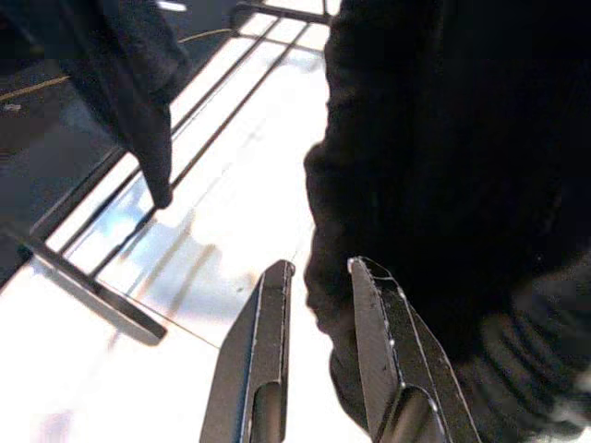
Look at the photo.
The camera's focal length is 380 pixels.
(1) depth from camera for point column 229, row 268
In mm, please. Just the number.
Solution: 909
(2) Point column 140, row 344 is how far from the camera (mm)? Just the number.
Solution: 843
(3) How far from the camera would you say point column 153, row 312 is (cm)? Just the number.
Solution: 87.9
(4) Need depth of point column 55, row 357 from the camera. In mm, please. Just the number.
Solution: 855
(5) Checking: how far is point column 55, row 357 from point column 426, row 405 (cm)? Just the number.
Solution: 102.4
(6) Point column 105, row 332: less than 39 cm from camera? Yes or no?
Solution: No
